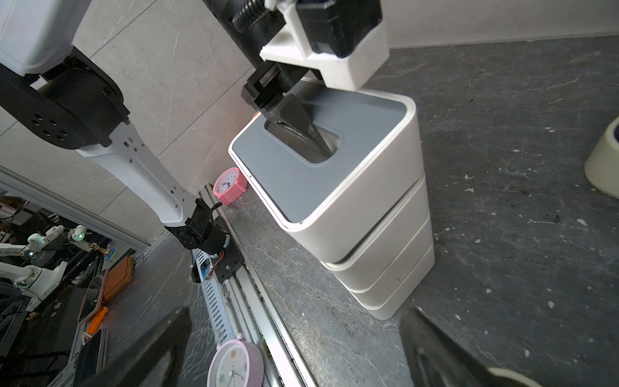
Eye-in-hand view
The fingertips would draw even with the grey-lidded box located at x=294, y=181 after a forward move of 3.9 inches.
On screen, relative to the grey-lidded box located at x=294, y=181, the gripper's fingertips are lower.
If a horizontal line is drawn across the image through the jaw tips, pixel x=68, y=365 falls below it.
